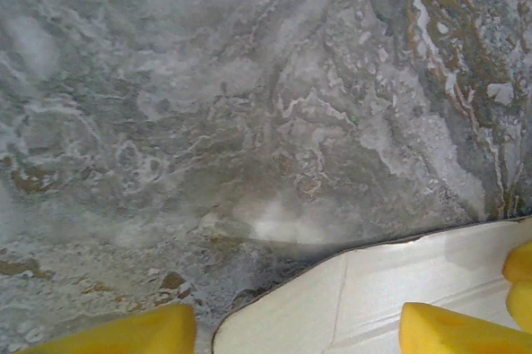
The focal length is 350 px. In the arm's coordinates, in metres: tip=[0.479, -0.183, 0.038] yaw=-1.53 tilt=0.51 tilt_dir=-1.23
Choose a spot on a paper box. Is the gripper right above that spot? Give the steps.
Paper box: pixel (342, 334)
Going straight down, the gripper lands at: (268, 290)
Offset right in the picture ~ 0.029 m
Offset up in the picture ~ -0.029 m
Picture right, in the arm's axes = (cos(yaw), sin(yaw)) = (cos(-1.53), sin(-1.53)) = (0.041, -0.999)
Picture up, in the arm's axes = (-sin(yaw), cos(yaw)) = (0.999, 0.041)
Move = offset right * picture right + offset up * picture up = 0.029 * (0.041, -0.999) + (-0.029) * (0.999, 0.041) = (-0.028, -0.030) m
New position = tip + move = (0.479, -0.183) + (-0.028, -0.030) = (0.451, -0.213) m
Length of the move = sqrt((-0.028)**2 + (-0.030)**2) = 0.041 m
Lined up (within 0.02 m)? 0.041 >= 0.02, so no
